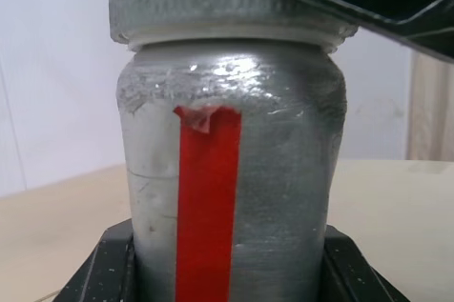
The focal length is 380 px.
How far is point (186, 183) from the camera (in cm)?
6.1
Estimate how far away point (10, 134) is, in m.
0.588
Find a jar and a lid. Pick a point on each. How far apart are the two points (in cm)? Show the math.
Jar: pixel (228, 214), depth ≈ 6.1 cm
Lid: pixel (199, 10), depth ≈ 5.5 cm
Difference in the image plane ≈ 3.1 cm
Depth difference = 6.1 − 5.5 = 0.6 cm
Distance = √(difference in the image plane² + depth difference²) = √(3.1² + 0.6²) = 3.2 cm
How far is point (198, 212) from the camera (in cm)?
6.2
